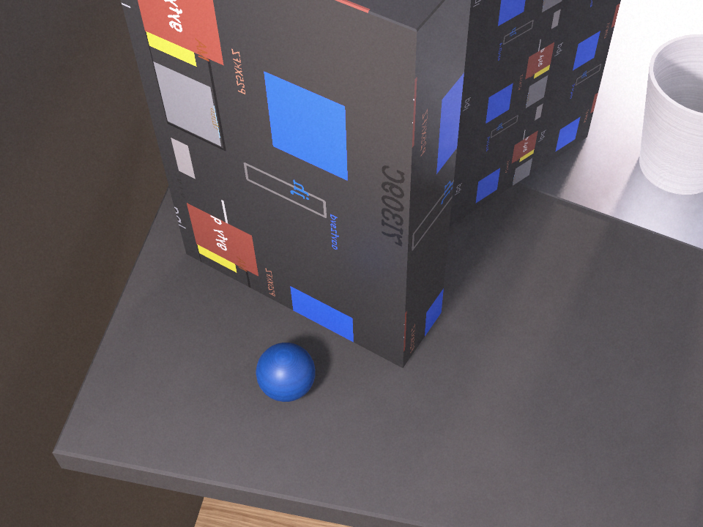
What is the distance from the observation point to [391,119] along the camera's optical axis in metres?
0.493

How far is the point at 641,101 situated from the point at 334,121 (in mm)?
404

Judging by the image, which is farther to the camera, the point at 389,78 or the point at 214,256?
the point at 214,256

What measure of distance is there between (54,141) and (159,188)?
0.267m

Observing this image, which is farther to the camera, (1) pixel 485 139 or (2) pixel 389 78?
(1) pixel 485 139

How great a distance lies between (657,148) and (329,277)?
0.920 feet

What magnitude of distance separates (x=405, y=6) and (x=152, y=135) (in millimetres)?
632

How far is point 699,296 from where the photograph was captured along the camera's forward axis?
0.709 meters

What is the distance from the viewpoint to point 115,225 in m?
0.974

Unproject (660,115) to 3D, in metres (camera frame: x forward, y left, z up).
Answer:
(0.710, -0.225, 0.108)

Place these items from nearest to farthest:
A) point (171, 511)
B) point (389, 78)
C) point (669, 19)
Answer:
1. point (389, 78)
2. point (669, 19)
3. point (171, 511)

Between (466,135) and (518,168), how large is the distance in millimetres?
100

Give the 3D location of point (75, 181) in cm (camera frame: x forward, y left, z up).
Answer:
(86.7, 24.6, 7.3)

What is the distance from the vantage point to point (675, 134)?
2.330 feet

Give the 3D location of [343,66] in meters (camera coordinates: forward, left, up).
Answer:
(0.485, 0.004, 0.098)

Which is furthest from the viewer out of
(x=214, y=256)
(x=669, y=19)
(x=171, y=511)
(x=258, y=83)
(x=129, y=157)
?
(x=171, y=511)

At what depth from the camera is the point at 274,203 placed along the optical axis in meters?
0.616

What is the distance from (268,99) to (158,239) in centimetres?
24.6

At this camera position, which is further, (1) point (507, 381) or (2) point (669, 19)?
(2) point (669, 19)

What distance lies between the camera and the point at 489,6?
0.594 m

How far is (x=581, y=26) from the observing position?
681 mm

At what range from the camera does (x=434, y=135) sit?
52.3 cm

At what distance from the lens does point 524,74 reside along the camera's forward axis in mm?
673
